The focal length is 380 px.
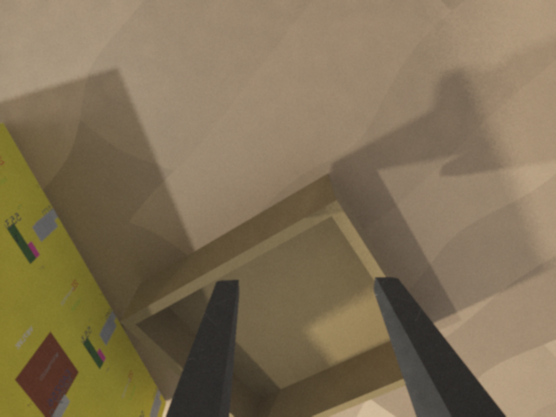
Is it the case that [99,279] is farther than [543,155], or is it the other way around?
[99,279]

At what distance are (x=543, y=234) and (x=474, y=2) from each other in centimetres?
9.9

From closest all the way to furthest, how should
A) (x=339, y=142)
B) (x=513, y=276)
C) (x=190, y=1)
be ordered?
(x=190, y=1), (x=339, y=142), (x=513, y=276)

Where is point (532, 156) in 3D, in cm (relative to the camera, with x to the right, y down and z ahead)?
(9.7, -2.0, 14.5)

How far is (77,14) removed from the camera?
12.3 cm

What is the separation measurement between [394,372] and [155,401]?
12.1 cm

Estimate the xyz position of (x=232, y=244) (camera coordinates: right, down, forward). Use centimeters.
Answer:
(-1.8, 1.4, 14.6)

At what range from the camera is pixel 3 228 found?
0.128m

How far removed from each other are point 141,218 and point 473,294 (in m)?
0.151

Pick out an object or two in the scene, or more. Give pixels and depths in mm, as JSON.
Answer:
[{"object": "tray", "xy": [284, 308], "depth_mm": 174}]

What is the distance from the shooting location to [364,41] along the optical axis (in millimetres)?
127

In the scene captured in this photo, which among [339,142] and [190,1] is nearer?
[190,1]

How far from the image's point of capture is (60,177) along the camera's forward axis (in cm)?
14.8

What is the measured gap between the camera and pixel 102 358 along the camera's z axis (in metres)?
0.162

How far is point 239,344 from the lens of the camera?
18.3cm

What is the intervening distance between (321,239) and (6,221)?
11.4cm

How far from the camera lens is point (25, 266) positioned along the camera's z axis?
13.3 cm

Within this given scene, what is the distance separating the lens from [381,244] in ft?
0.531
